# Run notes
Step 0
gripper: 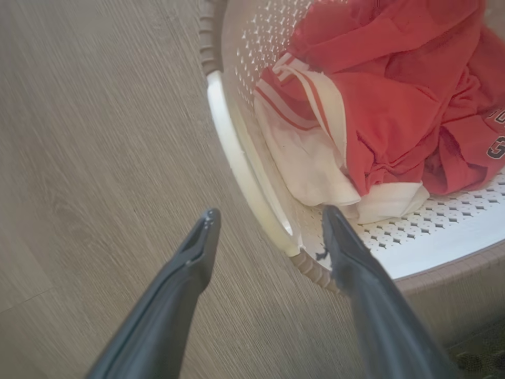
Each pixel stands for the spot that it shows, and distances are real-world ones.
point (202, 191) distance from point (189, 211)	3.0 centimeters
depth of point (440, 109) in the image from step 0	21.1 centimeters
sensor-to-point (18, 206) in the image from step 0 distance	34.1 centimeters
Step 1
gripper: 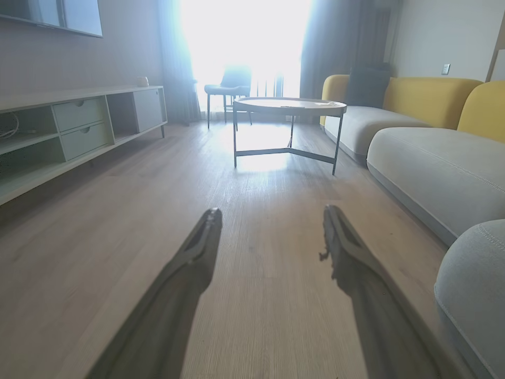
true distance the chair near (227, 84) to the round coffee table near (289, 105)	178.4 centimeters
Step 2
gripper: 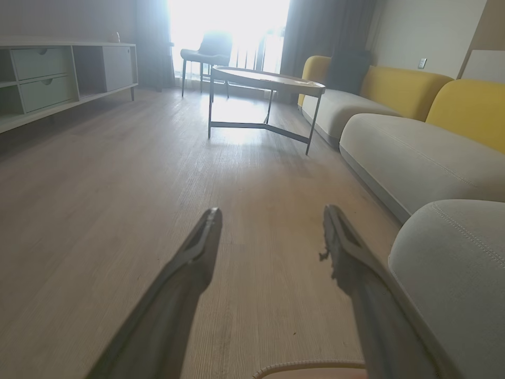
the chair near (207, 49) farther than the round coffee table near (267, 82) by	149.1 centimeters
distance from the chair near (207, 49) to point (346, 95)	170.1 centimeters
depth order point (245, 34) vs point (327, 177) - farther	Point (245, 34)
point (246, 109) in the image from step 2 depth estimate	262.3 centimeters
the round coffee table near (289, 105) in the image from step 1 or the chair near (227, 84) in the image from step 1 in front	The round coffee table
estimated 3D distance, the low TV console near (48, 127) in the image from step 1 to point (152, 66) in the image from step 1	201.2 centimeters
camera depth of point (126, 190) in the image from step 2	112.8 centimeters
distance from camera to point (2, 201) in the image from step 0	34.1 centimeters
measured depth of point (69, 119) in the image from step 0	31.6 centimeters
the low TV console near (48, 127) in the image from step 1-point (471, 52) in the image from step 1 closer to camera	The low TV console near (48, 127) in the image from step 1
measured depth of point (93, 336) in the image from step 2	59.5 centimeters
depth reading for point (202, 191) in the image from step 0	32.1 centimeters
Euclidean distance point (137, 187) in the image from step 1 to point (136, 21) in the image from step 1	210.1 centimeters
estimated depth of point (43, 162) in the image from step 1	139.3 centimeters
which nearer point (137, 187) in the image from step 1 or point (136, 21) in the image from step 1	Point (137, 187) in the image from step 1
